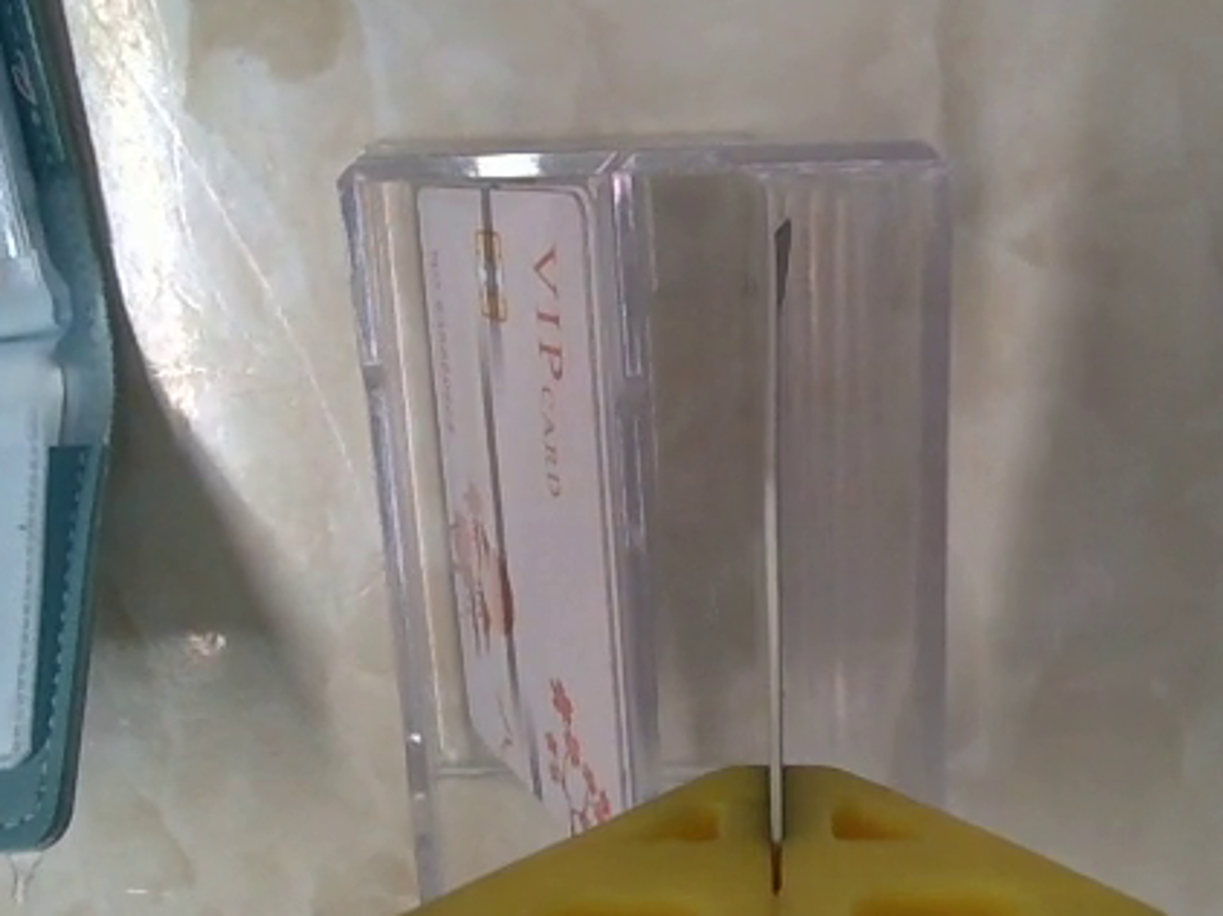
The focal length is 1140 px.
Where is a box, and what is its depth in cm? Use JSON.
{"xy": [653, 363], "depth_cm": 17.7}
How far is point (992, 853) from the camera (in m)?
0.07
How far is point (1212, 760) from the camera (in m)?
0.19
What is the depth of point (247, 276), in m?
0.18
